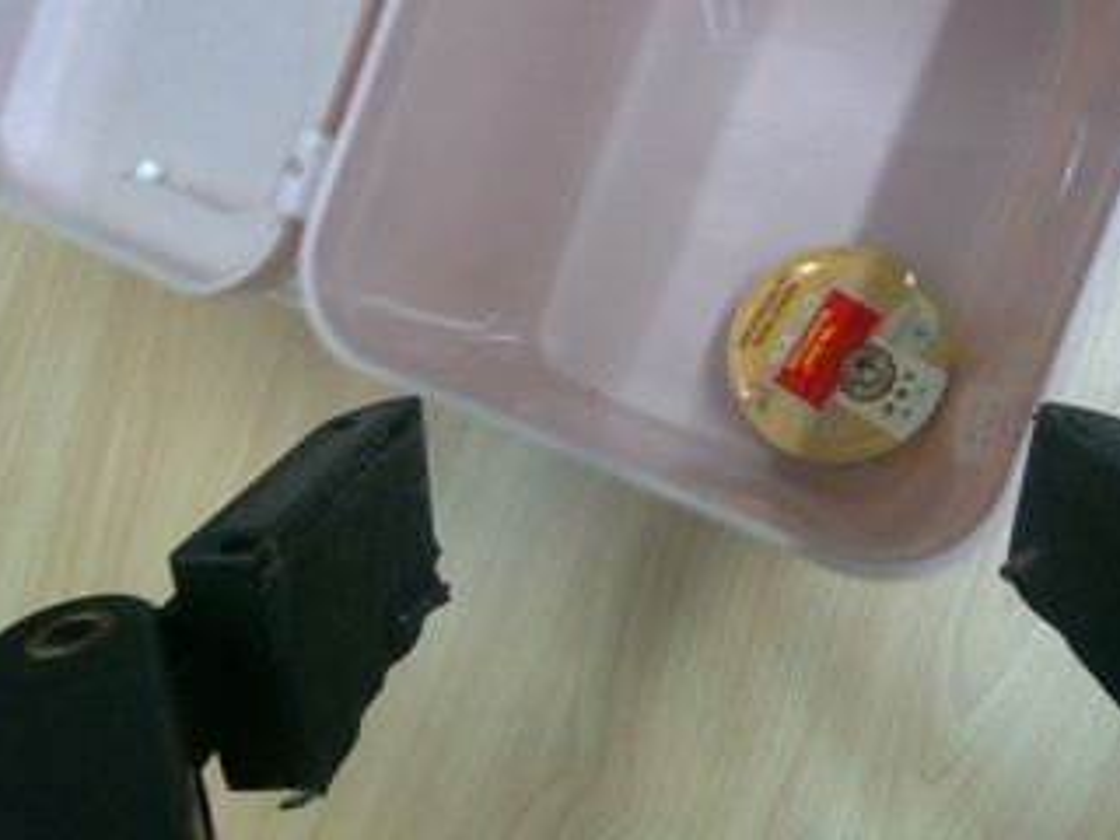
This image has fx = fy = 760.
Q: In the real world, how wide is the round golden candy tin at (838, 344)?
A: approximately 7.0 cm
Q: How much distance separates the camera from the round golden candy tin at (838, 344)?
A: approximately 25.7 cm
